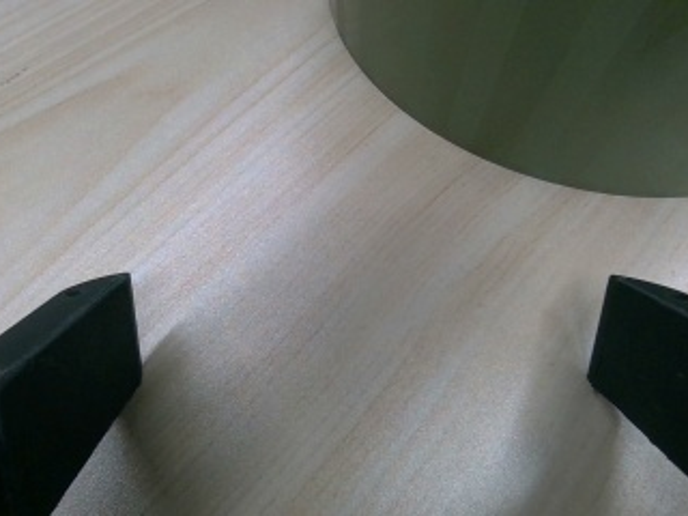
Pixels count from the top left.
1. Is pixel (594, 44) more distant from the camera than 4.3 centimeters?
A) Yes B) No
A
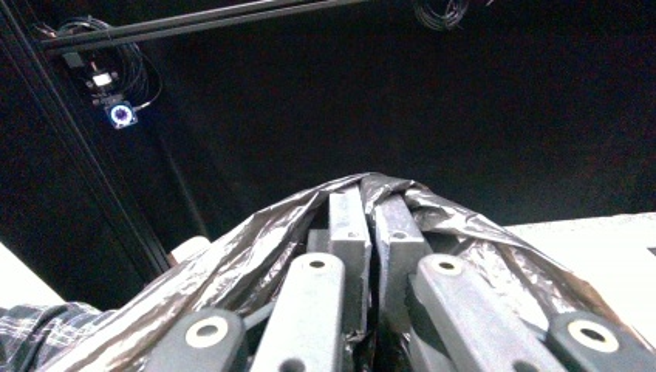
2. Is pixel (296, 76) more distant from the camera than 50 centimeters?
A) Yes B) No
A
